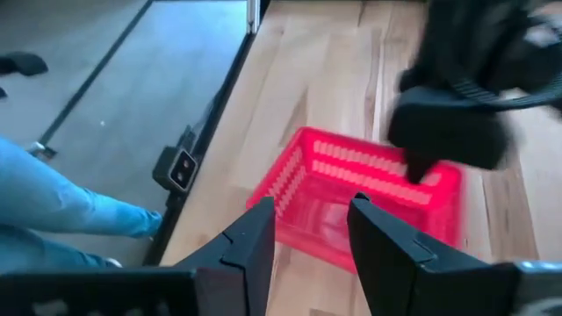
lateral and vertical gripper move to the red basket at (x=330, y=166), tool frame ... Right: 4.5 centimetres; down: 7.5 centimetres
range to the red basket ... 35.1 centimetres
